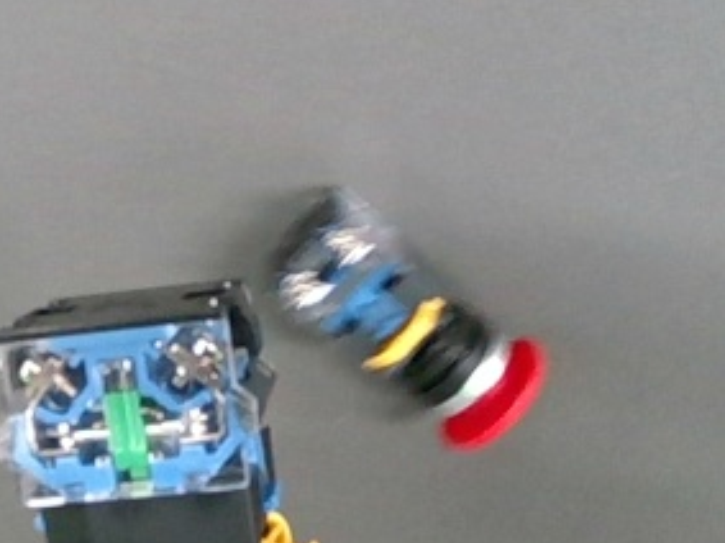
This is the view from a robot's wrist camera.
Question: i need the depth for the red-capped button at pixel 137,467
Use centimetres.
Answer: Roughly 13 centimetres from the viewpoint.

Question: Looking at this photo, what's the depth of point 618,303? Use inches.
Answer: 12 inches.

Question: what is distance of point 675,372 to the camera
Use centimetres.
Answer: I'd say 32 centimetres.

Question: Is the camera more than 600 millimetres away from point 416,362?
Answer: no

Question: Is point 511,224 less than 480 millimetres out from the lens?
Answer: yes

